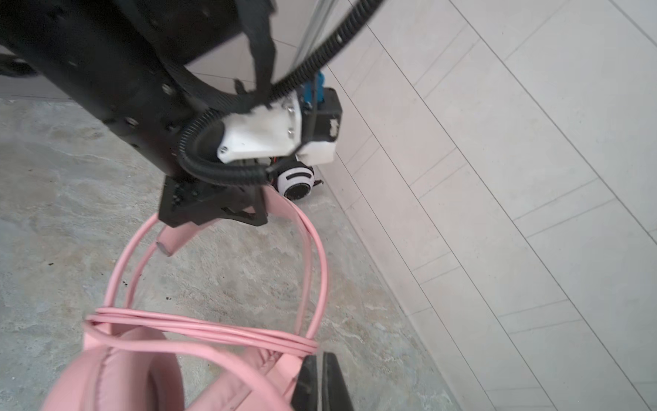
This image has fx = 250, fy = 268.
depth order point column 137, row 204 vs point column 432, row 86 - farther: point column 432, row 86
point column 463, row 232 z-depth (cm): 56.4
distance camera to point column 556, row 410 (cm): 49.5
range offset point column 478, row 152 behind point column 194, row 83 (cm): 37.6
distance camera to point column 67, row 297 (cm): 32.0
